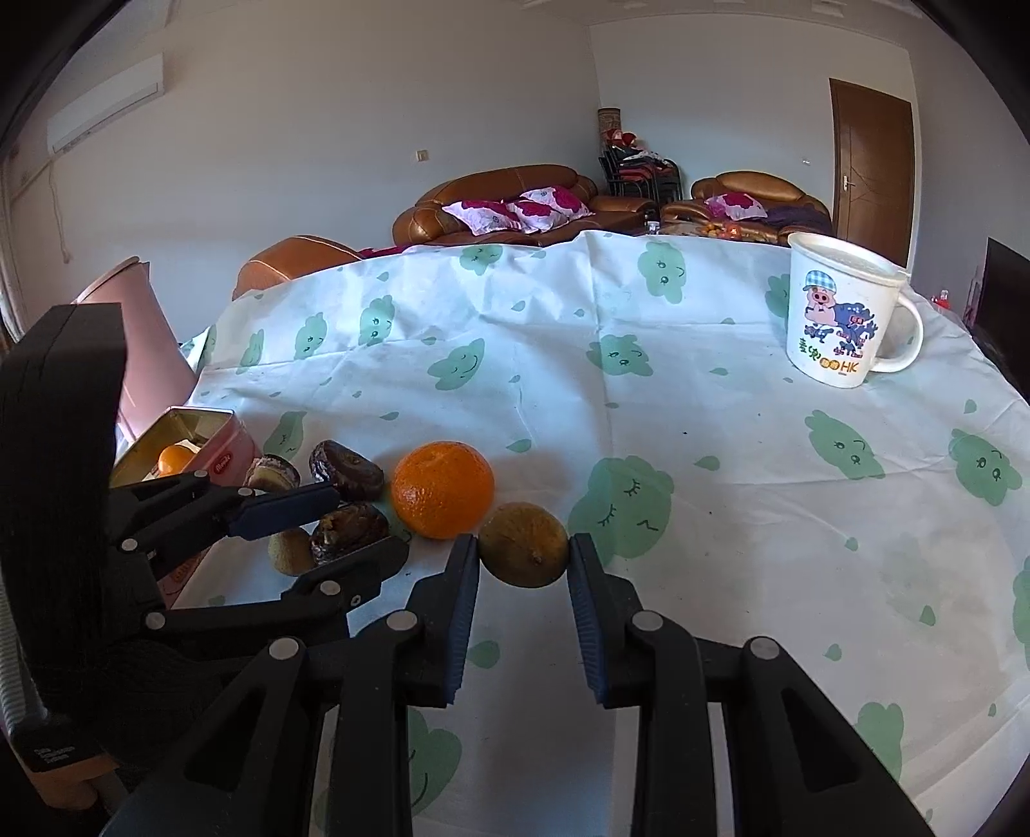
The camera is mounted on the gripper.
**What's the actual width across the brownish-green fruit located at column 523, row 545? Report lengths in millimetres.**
approx. 26 mm

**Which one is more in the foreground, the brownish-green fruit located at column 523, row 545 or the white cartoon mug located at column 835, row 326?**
the brownish-green fruit

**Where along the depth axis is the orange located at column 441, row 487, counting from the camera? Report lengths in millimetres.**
approx. 163 mm

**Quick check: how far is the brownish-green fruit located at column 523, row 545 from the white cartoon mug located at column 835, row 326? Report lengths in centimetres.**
approx. 25.4 cm

